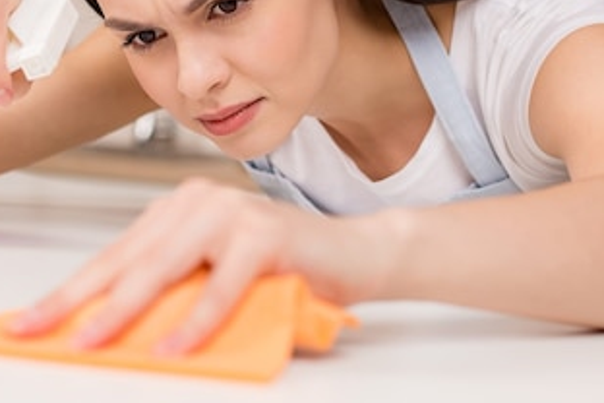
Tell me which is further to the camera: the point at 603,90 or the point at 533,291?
the point at 603,90

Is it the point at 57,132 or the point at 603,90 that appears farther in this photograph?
the point at 57,132

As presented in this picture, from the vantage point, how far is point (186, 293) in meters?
0.60

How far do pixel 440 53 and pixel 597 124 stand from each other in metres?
0.32

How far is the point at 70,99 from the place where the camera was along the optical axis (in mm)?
1442

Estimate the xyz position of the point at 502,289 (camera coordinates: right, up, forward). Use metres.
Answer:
(0.10, -0.04, 0.72)

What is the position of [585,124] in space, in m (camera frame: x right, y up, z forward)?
(0.18, 0.05, 0.96)

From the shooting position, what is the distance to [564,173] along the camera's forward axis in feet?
3.89

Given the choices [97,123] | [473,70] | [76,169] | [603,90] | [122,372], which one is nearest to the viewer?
[122,372]

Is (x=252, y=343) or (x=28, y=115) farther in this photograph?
(x=28, y=115)

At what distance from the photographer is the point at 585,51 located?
1.04 metres

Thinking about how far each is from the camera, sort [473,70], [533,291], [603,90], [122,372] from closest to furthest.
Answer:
[122,372] → [533,291] → [603,90] → [473,70]

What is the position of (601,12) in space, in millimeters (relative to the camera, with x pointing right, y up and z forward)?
(225, 143, 1109)

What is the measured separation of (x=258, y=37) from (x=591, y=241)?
1.14 ft

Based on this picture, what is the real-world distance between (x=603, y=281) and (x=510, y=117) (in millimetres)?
432

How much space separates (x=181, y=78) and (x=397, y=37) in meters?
0.32

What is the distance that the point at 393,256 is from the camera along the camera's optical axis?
68 cm

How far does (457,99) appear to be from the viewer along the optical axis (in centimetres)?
125

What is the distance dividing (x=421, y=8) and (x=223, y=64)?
0.30 meters

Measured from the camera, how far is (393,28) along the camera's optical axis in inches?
50.8

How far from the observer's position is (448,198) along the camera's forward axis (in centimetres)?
130

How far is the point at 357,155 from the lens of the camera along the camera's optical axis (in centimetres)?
140

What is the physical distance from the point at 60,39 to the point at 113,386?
366 mm
